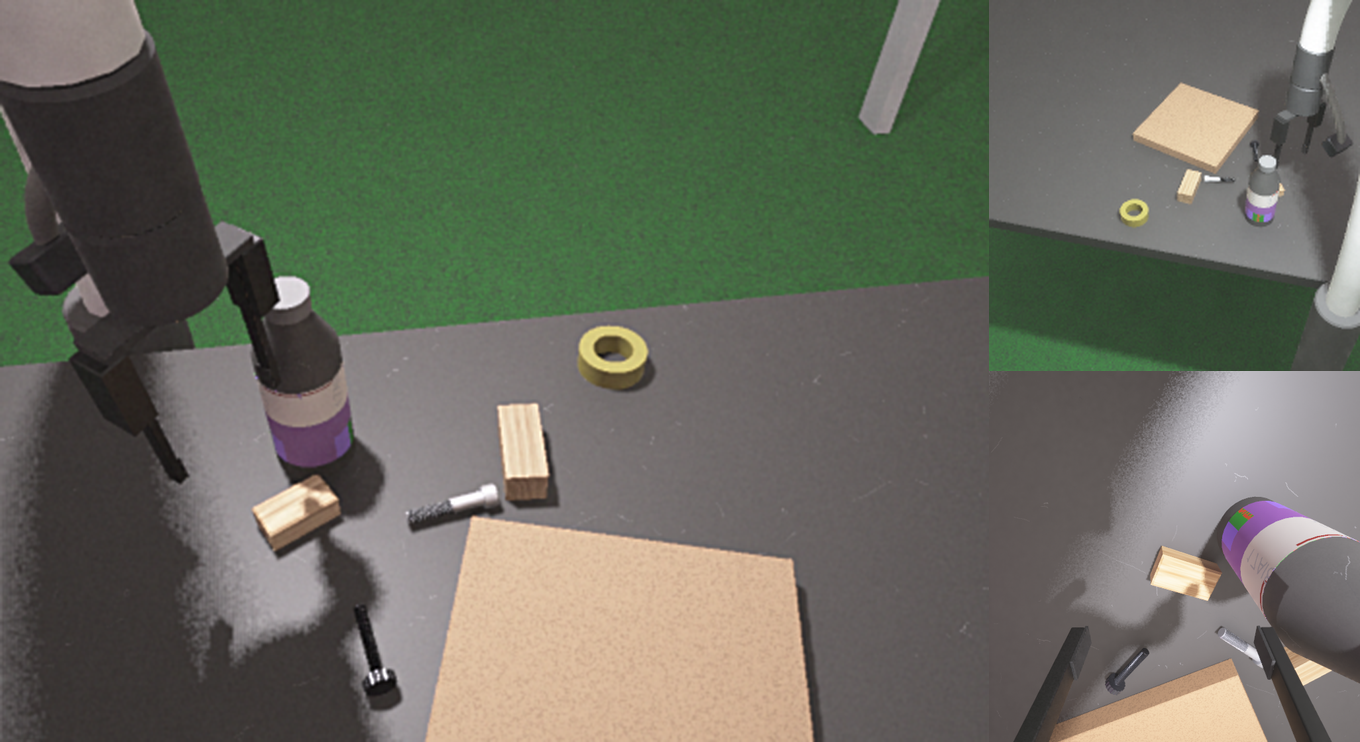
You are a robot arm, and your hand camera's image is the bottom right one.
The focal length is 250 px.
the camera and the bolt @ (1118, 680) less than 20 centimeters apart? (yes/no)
No.
